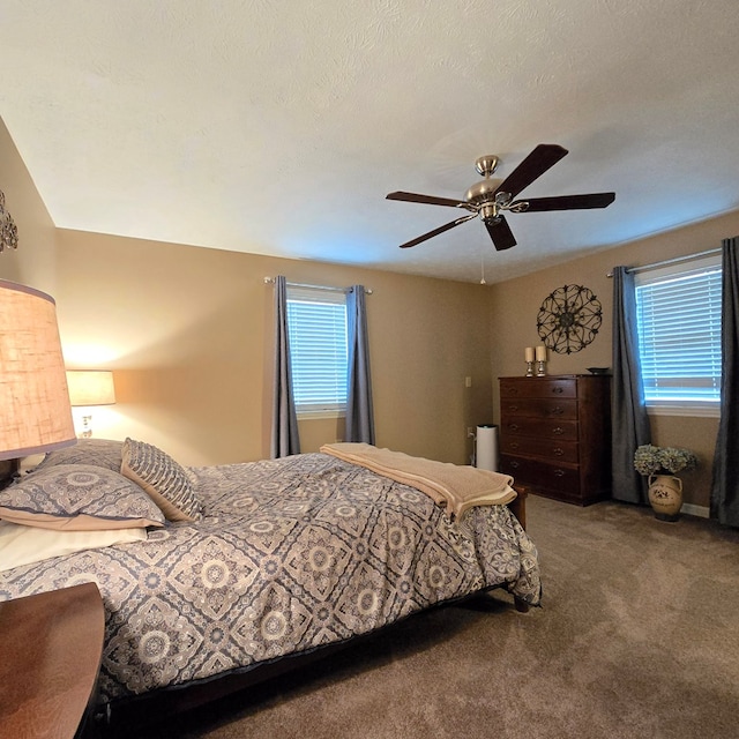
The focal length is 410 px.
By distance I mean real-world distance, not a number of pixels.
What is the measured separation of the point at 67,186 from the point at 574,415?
171 inches

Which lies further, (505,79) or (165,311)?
(165,311)

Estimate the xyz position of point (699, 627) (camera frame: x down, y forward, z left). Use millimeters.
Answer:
(1253, 1987, -1600)

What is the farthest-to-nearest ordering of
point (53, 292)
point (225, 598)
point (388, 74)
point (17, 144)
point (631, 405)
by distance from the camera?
point (631, 405), point (53, 292), point (17, 144), point (388, 74), point (225, 598)

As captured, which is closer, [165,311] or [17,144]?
[17,144]

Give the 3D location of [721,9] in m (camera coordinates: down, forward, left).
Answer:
(-1.25, 1.42, -1.22)

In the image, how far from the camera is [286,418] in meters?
3.86

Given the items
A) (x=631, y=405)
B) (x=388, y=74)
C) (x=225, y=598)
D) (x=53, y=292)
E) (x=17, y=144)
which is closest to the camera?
(x=225, y=598)

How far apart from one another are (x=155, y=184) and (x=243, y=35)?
4.47ft

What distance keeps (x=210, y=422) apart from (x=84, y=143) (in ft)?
7.54

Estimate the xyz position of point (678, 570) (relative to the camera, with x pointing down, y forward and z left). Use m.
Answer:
(1.26, 2.56, -1.93)

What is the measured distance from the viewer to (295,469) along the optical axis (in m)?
2.58

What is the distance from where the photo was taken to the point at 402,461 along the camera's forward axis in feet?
8.09

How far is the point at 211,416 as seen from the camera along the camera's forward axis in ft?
12.2

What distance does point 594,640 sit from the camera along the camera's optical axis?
1907 millimetres

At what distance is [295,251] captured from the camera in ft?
12.8

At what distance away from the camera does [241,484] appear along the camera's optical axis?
2301mm

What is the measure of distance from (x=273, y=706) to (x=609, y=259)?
176 inches

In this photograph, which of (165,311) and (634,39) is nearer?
(634,39)

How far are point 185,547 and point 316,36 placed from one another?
6.25 feet

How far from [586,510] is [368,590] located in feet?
9.40

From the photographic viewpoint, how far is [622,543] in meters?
3.00

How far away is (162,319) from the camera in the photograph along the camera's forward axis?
354 cm
